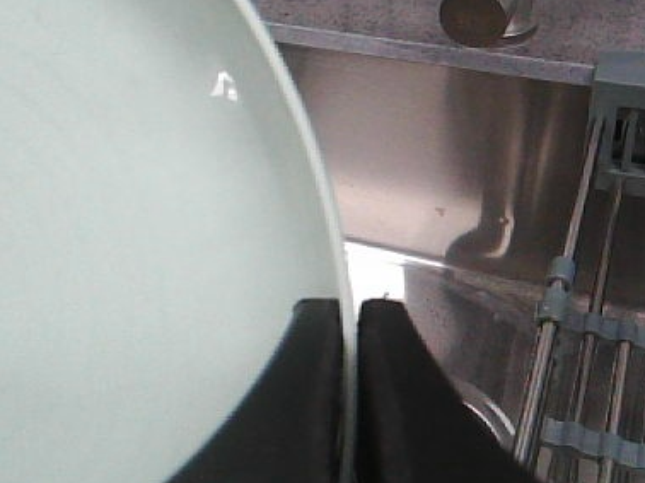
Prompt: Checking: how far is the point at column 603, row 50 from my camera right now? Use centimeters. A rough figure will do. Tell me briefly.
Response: It's 53 cm away.

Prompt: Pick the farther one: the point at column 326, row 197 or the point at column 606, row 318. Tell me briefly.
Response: The point at column 606, row 318 is the farther one.

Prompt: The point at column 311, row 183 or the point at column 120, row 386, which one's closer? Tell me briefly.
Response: The point at column 311, row 183, by the look of it.

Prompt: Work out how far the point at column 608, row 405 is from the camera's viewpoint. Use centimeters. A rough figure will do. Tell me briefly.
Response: 42 cm from the camera.

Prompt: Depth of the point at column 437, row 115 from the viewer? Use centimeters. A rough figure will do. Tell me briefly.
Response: Around 59 cm.

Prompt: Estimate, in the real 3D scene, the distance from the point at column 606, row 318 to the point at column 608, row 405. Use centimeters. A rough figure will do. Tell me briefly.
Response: My estimate is 5 cm.

